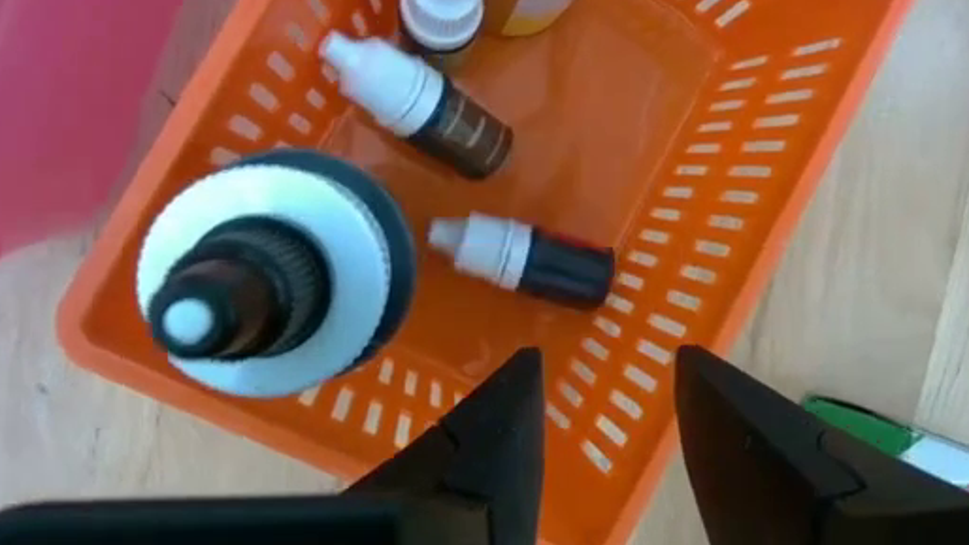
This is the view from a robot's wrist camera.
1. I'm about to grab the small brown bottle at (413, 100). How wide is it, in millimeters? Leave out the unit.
18
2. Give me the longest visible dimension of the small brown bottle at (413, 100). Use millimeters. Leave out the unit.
51
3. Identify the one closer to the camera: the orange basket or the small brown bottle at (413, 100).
small brown bottle
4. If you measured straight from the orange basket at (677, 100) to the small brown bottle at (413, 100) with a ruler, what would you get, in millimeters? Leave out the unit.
81
